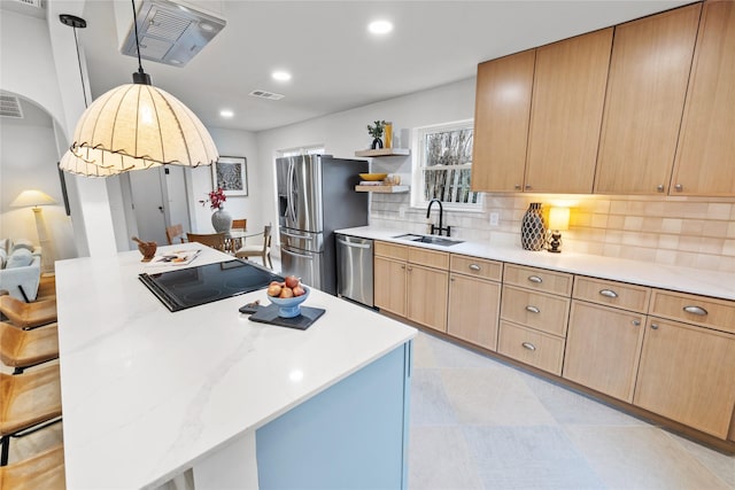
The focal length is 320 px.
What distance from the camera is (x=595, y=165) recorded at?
7.25 feet

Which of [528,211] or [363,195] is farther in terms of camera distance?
[363,195]

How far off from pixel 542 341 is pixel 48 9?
4.09m

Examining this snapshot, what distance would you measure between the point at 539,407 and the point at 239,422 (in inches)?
82.5

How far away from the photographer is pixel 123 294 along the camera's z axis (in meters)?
1.70

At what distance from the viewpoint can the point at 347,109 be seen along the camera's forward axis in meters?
4.33

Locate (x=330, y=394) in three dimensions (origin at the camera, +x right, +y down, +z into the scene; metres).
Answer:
(-0.12, 0.48, 1.03)

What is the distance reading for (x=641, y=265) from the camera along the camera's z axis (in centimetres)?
221

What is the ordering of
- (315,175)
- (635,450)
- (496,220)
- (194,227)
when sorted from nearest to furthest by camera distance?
1. (635,450)
2. (496,220)
3. (315,175)
4. (194,227)

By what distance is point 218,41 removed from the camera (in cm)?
230

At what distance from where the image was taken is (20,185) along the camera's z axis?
15.4ft

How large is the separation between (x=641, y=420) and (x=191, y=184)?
643 cm

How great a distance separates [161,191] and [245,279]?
209 inches

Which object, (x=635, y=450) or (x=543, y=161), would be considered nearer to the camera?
(x=635, y=450)

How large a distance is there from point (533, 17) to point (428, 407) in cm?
259

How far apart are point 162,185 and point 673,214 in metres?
7.05

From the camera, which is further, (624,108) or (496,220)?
(496,220)

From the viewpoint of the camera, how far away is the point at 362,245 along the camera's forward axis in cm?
355

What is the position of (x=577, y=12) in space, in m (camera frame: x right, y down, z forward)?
(1.25, -1.39, 1.90)

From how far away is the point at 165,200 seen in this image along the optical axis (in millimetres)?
5941

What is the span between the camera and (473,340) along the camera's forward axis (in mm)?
2752

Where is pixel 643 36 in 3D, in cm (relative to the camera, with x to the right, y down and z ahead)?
(170, -129, 196)

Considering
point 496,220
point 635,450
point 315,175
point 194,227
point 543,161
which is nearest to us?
point 635,450
